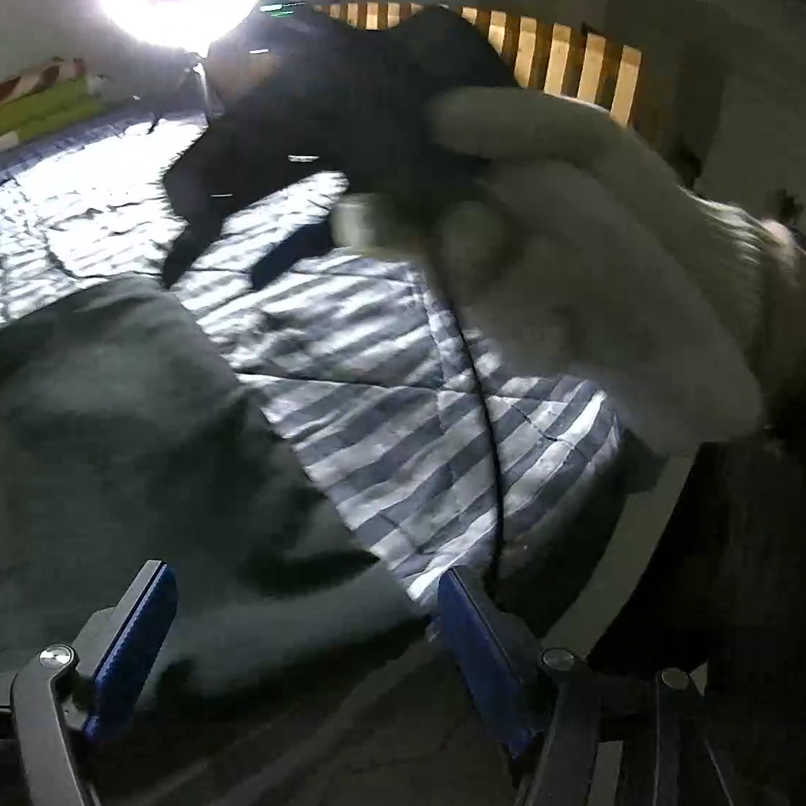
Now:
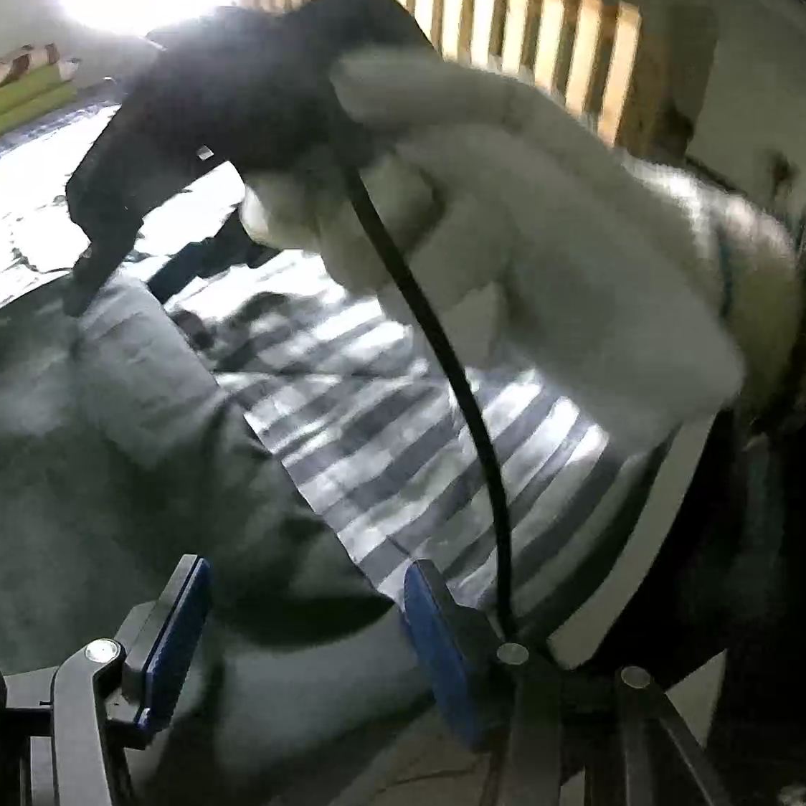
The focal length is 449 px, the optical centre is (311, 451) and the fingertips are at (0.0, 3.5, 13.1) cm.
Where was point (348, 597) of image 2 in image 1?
[340, 553]
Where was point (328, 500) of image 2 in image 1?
[329, 480]
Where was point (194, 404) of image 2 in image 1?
[218, 395]
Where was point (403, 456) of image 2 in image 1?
[395, 448]
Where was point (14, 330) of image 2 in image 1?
[53, 327]
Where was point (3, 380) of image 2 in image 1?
[42, 367]
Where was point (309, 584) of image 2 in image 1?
[309, 540]
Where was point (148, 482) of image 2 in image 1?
[175, 455]
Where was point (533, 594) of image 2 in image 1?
[516, 561]
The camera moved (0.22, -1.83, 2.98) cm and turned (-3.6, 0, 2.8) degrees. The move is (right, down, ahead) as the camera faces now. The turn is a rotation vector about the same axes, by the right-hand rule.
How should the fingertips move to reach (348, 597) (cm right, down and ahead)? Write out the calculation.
In image 1: (340, 553)
Lens distortion: small
Without the rotation = (340, 553) rotated by (3.6, 0, -2.8) degrees = (344, 522)
Parallax in y = 522 - 597 = -75 px
Pixels from centre = 522 - 451 = 71 px
Depth = (focal length * move down - pixels from centre * move ahead) / parallax = (449 * (-1.83) - 71 * 2.98) / (-75) = (-821.67 - 211.58) / (-75) = -1033.25 / (-75) = 13.8 cm
Right of the camera ≈ 1.2 cm
Down from the camera ≈ 4.7 cm
From the fingertips = (right, down, depth) - fingertips = (1.2, 4.7, 13.8) - (0.0, 3.5, 13.1) = (1.2, 1.2, 0.7) cm
Would closing now pinch that exact spot? maybe
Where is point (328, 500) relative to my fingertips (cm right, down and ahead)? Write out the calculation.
In image 1: (329, 480)
Lens distortion: small
Without the rotation = (329, 480) rotated by (3.6, 0, -2.8) degrees = (330, 451)
Parallax in y = 451 - 500 = -49 px
Pixels from centre = 451 - 451 = 0 px
Depth = (focal length * move down - pixels from centre * move ahead) / parallax = (449 * (-1.83) - 0 * 2.98) / (-49) = (-821.67 - 0) / (-49) = -821.67 / (-49) = 16.8 cm
Right of the camera = (x - centre x) * depth / focal length = (328 - 311) * 16.8 / 449 = 0.6 cm
Down from the camera = (y - centre y) * depth / focal length = (500 - 451) * 16.8 / 449 = 1.8 cm
From the fingertips = (right, down, depth) - fingertips = (0.6, 1.8, 16.8) - (0.0, 3.5, 13.1) = (0.6, -1.7, 3.7) cm
Would closing now pinch that exact spot? no
